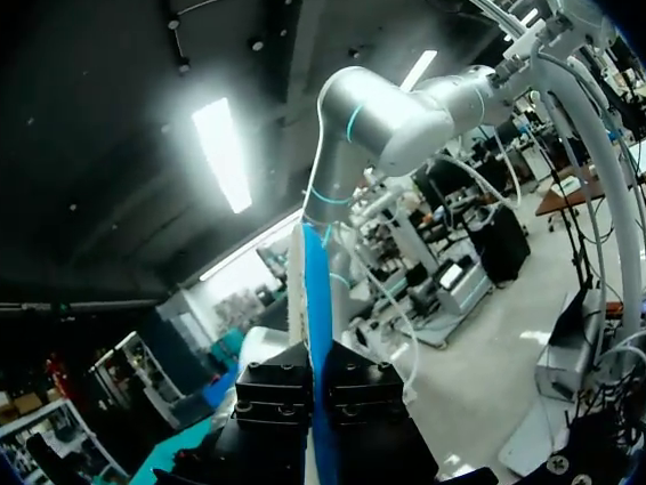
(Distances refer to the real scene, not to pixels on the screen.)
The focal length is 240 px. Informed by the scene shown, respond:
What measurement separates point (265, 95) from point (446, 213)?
2368 millimetres

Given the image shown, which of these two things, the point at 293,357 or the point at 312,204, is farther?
the point at 312,204

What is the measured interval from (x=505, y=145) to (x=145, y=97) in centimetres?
488.1

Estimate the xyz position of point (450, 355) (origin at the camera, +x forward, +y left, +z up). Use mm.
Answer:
(1359, -881, -760)

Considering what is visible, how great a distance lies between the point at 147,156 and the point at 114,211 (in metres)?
0.93

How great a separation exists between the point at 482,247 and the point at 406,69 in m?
3.26

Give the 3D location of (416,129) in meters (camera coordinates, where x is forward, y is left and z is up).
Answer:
(0.274, -0.121, 0.149)

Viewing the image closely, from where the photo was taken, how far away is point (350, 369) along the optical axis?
3.20 inches

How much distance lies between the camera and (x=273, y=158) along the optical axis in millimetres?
3692

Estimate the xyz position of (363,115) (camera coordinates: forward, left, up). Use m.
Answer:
(0.295, -0.056, 0.173)

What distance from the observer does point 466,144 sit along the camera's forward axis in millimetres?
3996

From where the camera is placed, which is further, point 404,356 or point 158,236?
point 158,236

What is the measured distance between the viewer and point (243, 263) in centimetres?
488.6

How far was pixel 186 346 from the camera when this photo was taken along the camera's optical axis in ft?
5.14

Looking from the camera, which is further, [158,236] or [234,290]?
[234,290]

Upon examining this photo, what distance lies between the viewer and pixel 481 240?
1658 mm

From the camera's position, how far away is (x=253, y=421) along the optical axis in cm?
6.0

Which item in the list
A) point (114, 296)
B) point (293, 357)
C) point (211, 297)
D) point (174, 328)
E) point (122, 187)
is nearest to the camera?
point (293, 357)

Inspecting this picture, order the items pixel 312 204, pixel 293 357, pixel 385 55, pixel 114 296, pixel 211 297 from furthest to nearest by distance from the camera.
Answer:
pixel 211 297, pixel 114 296, pixel 385 55, pixel 312 204, pixel 293 357

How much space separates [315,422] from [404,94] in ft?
1.23

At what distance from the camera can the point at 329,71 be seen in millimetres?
2614

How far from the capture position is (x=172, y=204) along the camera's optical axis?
3086 millimetres

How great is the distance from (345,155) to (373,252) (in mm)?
3728
